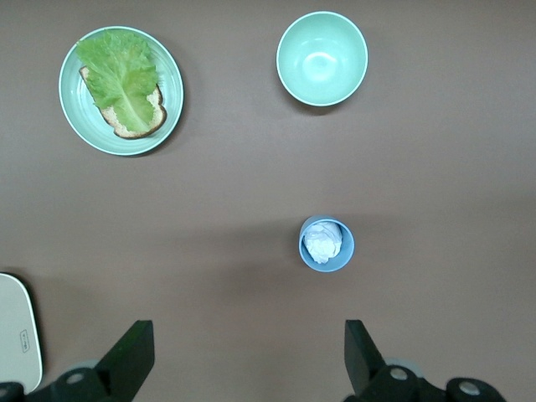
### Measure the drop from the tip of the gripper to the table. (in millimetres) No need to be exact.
406 millimetres.

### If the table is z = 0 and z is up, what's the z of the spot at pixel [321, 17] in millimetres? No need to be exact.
42 millimetres.

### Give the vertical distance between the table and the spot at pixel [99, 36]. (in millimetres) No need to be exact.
15 millimetres.

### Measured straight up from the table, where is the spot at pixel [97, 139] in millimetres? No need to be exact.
16 millimetres.

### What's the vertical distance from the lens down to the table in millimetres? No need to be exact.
560 millimetres.

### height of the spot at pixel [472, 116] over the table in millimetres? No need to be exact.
0 millimetres.

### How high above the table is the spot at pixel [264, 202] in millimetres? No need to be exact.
0 millimetres.

